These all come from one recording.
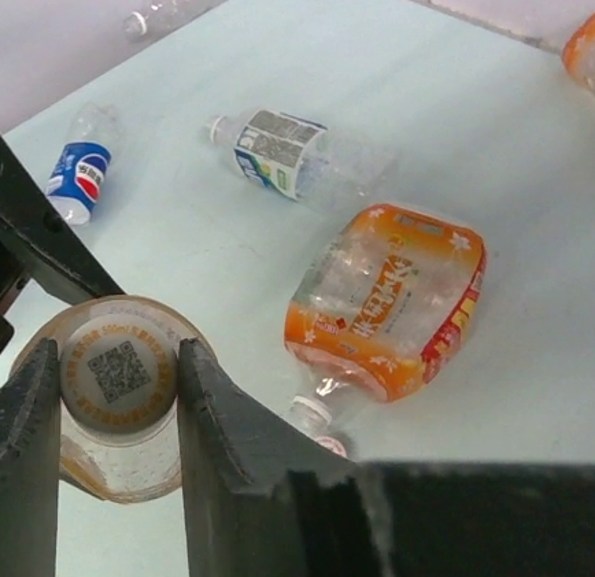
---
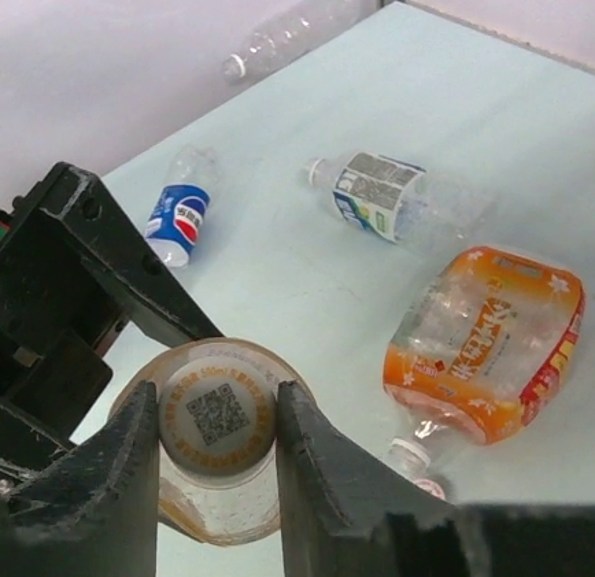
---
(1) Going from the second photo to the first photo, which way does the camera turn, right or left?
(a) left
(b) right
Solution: (b)
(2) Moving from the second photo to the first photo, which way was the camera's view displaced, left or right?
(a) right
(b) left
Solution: (a)
